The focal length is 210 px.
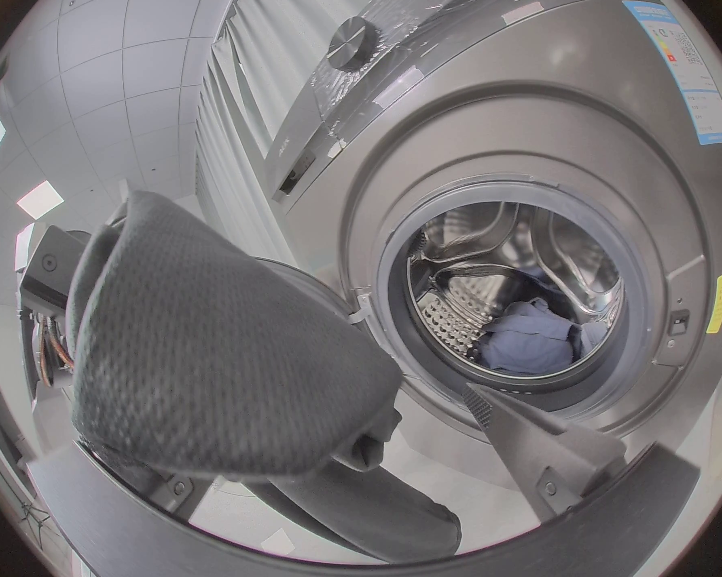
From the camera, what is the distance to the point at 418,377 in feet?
1.12

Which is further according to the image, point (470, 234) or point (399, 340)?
point (470, 234)

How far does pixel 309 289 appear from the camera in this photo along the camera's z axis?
30.6 cm

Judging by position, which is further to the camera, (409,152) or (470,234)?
(470,234)

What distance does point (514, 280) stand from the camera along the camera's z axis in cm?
44.3

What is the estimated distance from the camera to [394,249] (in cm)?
24.2

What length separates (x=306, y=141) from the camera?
22.9cm

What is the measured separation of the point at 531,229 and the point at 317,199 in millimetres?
401

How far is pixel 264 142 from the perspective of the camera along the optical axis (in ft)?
3.63

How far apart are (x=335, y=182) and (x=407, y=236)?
4.66 inches

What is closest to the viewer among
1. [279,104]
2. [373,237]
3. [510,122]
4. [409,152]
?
[510,122]

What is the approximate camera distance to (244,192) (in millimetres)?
1461

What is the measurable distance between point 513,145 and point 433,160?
71 millimetres

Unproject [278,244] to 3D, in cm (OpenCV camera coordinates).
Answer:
(-57.4, -30.5, 138.5)

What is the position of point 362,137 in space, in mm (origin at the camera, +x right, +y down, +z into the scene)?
(1, -156, 187)

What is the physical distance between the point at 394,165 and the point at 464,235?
0.34 meters

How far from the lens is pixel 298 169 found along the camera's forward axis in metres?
0.28

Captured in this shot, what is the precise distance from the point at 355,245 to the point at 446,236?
311 mm

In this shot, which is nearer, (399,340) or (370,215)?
(370,215)

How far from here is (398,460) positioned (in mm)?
520

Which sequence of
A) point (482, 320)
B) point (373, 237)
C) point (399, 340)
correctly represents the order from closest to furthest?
point (373, 237) → point (399, 340) → point (482, 320)

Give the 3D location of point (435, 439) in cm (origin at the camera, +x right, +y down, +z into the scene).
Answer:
(16.5, 33.8, 39.4)

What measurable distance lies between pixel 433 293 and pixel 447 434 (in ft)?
1.18
